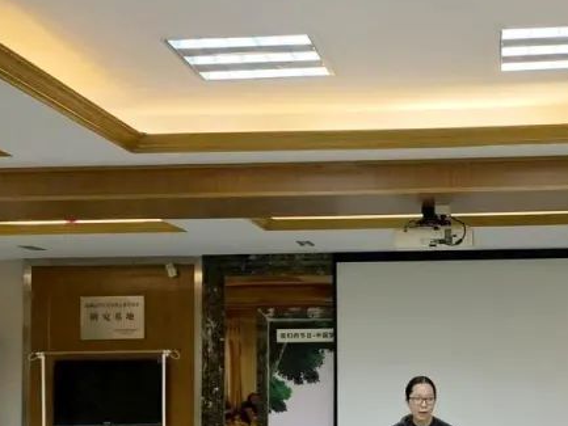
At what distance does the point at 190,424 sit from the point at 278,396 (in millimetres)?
1518

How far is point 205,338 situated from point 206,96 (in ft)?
15.0

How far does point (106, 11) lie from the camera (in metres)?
4.02

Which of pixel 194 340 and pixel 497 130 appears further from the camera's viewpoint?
pixel 194 340

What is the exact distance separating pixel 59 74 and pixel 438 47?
167 cm

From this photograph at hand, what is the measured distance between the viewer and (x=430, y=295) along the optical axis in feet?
27.8

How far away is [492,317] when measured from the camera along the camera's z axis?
831 cm

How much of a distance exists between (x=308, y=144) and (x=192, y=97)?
0.60 meters

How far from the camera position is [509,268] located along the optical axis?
8.37 m

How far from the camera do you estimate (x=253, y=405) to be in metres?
10.2

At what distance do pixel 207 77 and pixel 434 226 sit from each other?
1.63 m

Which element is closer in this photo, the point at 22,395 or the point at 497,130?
the point at 497,130

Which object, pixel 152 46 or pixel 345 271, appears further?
pixel 345 271

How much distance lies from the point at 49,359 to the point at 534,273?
14.4 feet

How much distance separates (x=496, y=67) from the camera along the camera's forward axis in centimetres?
454

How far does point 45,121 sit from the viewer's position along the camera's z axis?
4.79 metres

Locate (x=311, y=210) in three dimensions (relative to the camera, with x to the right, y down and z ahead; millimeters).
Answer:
(163, -11, 6066)

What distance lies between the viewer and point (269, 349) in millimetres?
10367

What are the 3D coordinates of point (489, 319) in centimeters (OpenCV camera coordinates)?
(167, 86, 832)

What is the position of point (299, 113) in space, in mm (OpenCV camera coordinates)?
(87, -491, 5319)

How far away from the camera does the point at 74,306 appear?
9.73m
